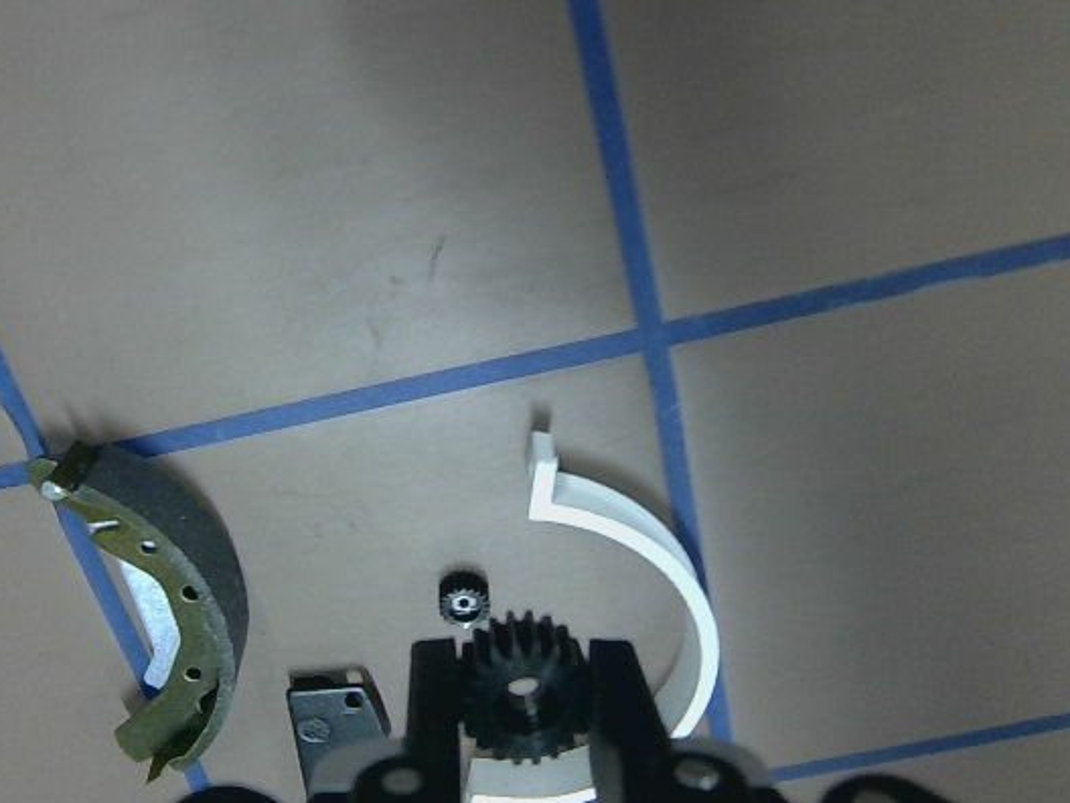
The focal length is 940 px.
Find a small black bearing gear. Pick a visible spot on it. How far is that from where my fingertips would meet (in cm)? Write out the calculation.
Where the fingertips would meet: at (522, 698), depth ≈ 16.0 cm
Small black bearing gear: at (517, 649), depth ≈ 15.0 cm
Ahead = object depth - fingertip depth = 15.0 - 16.0 = -1.0 cm
Right of the fingertips ≈ -0.1 cm
Down from the fingertips ≈ -1.1 cm
Straight-line distance = √(ahead² + right² + down²) = √((-1.0)² + (-0.1)² + (-1.1)²) = 1.5 cm
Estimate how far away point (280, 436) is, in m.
0.367
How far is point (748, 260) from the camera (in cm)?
34.0
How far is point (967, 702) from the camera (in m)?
0.430
